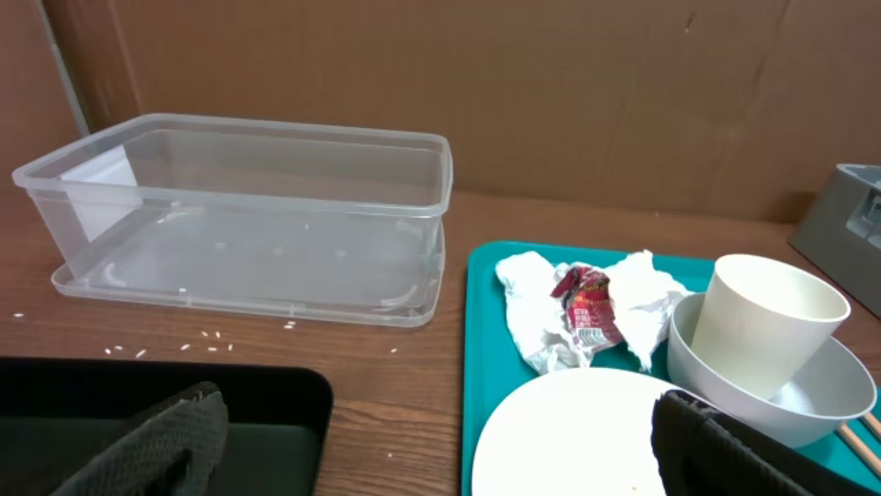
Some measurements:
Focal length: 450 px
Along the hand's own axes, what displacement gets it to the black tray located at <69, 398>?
Left 8.6 in, down 4.7 in, forward 4.8 in
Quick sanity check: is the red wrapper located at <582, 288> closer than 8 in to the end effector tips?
No
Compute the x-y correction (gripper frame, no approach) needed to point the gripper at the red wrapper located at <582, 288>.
Right 4.5 in, down 4.6 in
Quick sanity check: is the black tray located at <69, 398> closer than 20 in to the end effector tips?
Yes
